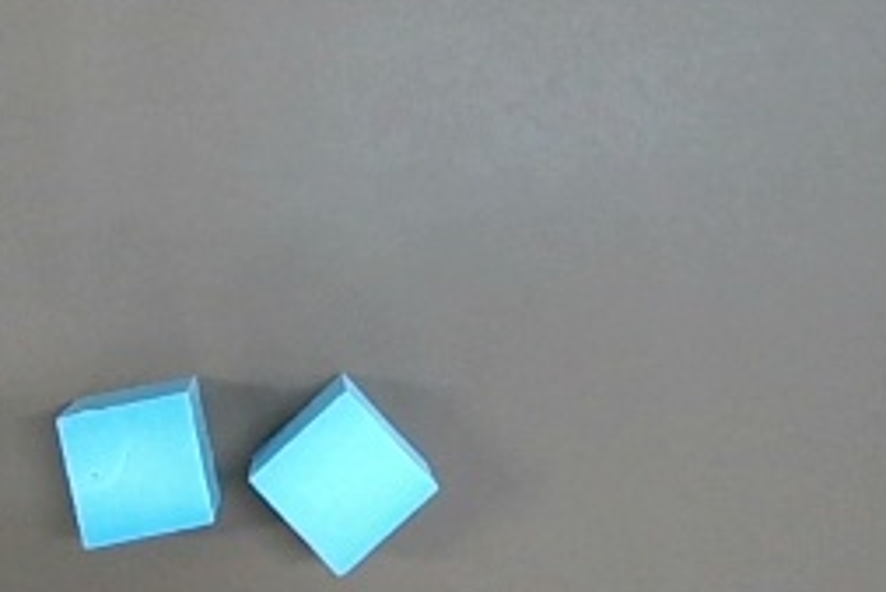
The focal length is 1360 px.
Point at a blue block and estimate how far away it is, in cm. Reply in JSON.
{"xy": [337, 471], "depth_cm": 60.4}
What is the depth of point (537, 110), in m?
0.648
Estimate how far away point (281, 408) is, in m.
0.652
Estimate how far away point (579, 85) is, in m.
0.647
